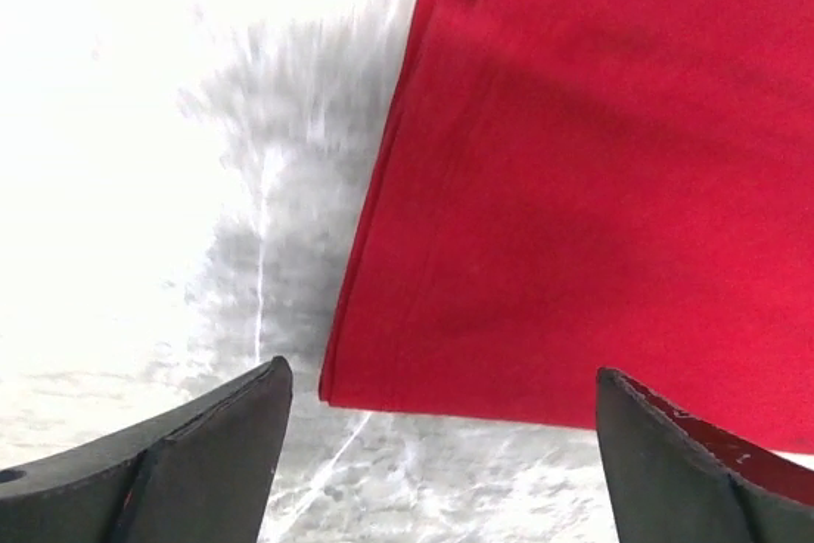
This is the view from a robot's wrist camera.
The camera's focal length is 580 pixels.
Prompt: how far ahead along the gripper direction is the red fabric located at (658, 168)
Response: For the fingertips to be even with the red fabric located at (658, 168), the arm must advance 7.9 cm.

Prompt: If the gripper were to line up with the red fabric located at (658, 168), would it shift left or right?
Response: To reach the red fabric located at (658, 168), the hand has to go right.

